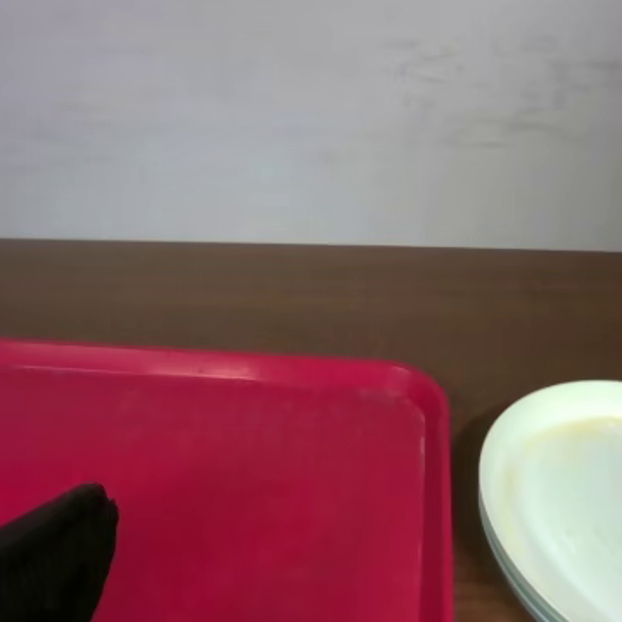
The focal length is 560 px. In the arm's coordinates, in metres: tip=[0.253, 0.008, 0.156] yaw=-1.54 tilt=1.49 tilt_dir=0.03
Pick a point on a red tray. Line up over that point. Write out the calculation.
Red tray: at (266, 458)
Spot straight below the gripper: below the image
Error right in the image ≈ -0.069 m
Error up in the image ≈ 0.187 m
Image right, in the arm's axes = (cos(yaw), sin(yaw)) = (cos(-1.54), sin(-1.54)) = (0.031, -1.000)
Image up, in the arm's axes = (-sin(yaw), cos(yaw)) = (1.000, 0.031)
Move = error right × image right + error up × image up = -0.069 × (0.031, -1.000) + 0.187 × (1.000, 0.031) = (0.185, 0.075) m
New position = tip + move = (0.253, 0.008) + (0.185, 0.075) = (0.438, 0.083) m
Distance to move = √(0.185² + 0.075²) = 0.200 m
Already lined up (within 0.02 m)? 0.200 ≥ 0.02, so no
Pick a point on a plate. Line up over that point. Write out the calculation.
Plate: at (600, 441)
Spot straight below the gripper: below the image
Error right in the image ≈ 0.134 m
Error up in the image ≈ 0.192 m
Image right, in the arm's axes = (cos(yaw), sin(yaw)) = (cos(-1.54), sin(-1.54)) = (0.031, -1.000)
Image up, in the arm's axes = (-sin(yaw), cos(yaw)) = (1.000, 0.031)
Move = error right × image right + error up × image up = 0.134 × (0.031, -1.000) + 0.192 × (1.000, 0.031) = (0.196, -0.128) m
New position = tip + move = (0.253, 0.008) + (0.196, -0.128) = (0.449, -0.120) m
Distance to move = √(0.196² + (-0.128)²) = 0.234 m
Already lined up (within 0.02 m)? 0.234 ≥ 0.02, so no
